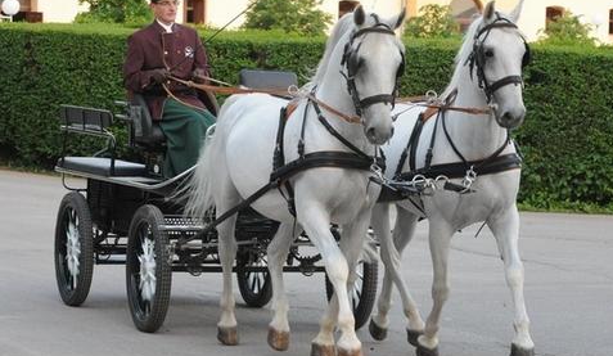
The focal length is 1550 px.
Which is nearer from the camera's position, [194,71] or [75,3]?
[194,71]

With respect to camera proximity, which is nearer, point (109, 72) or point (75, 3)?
point (109, 72)

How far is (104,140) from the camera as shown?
21.5 metres

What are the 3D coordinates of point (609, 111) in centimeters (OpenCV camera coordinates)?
(390, -86, 1995)

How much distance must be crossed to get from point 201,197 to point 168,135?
0.68 meters

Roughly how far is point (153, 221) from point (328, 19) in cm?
1858

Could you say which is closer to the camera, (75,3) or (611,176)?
(611,176)

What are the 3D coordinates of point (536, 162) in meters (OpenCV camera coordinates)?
(2.98, -0.20, 20.06)

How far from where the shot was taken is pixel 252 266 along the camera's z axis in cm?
1063

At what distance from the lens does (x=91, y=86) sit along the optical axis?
21.3m

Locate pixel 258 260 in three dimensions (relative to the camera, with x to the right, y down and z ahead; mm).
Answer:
(-342, 592, 11143)

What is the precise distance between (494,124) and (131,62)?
3025mm

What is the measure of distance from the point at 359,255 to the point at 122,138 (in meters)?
12.4

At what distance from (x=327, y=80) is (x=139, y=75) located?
7.40ft

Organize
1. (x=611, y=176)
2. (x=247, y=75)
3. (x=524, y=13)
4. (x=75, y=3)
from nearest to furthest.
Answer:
(x=247, y=75) → (x=611, y=176) → (x=75, y=3) → (x=524, y=13)

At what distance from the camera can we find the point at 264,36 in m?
21.1

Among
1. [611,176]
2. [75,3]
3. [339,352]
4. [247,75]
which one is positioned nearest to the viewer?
[339,352]

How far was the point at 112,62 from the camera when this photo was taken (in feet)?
69.5

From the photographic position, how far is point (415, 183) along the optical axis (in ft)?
29.8

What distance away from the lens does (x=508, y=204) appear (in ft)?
29.7

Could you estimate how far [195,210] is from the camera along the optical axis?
10.2 metres

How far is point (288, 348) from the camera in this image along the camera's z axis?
377 inches

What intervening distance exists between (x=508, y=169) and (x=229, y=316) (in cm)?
209
